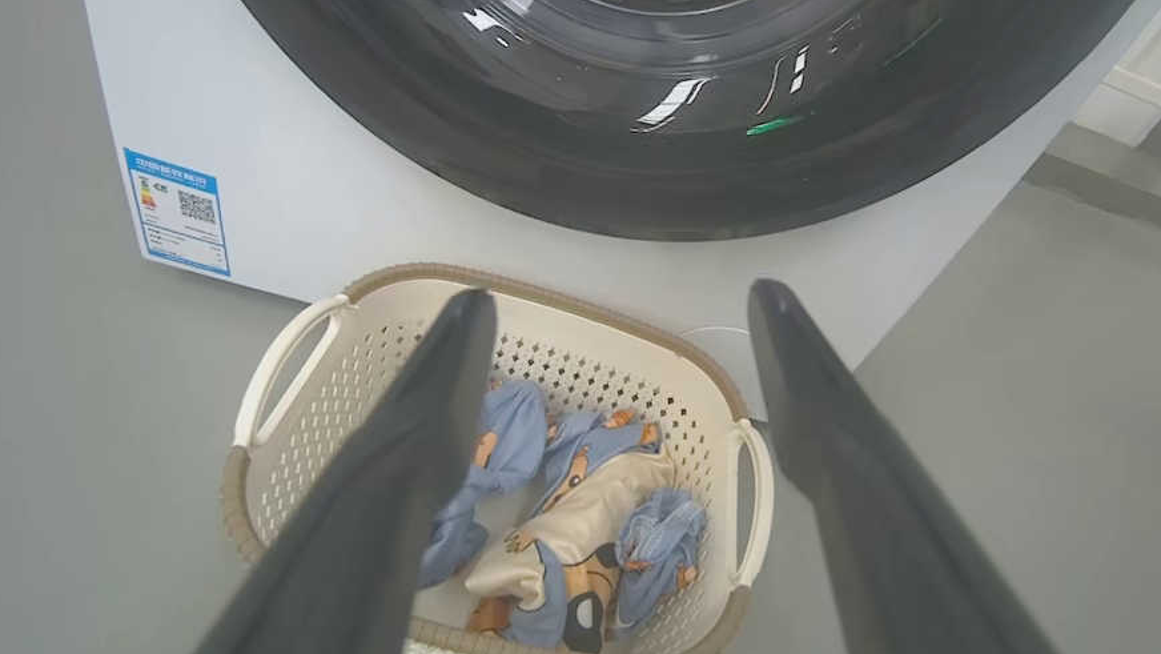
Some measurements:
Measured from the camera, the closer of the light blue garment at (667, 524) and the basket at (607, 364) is the light blue garment.
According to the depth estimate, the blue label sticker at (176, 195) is 48 cm from the camera.
